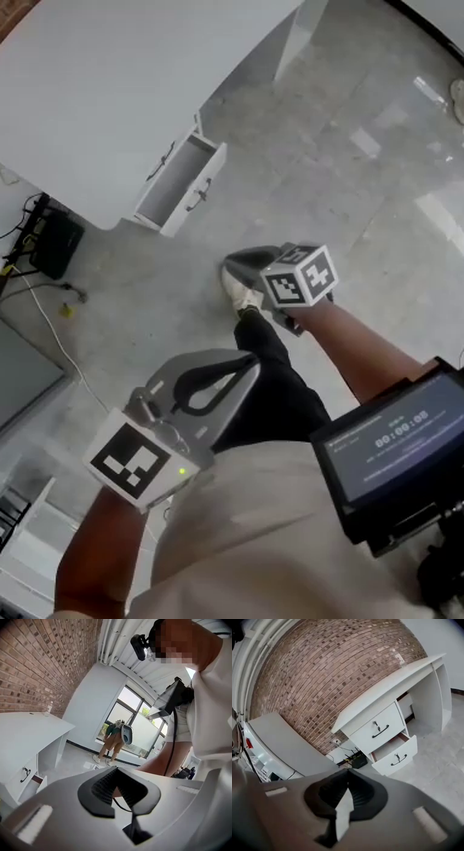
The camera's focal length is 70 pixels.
> Along the viewing direction, how far away is point column 70, row 701? Roughly is fine.
About 5 feet
> Along the viewing direction, how far away is point column 138, row 678? Roughly is fine.
About 6 feet
> Along the viewing direction, how far away is point column 127, row 685? Roughly is fine.
About 7 feet
> Along the viewing direction, how far away is point column 67, row 771? Roughly is fine.
About 3 feet
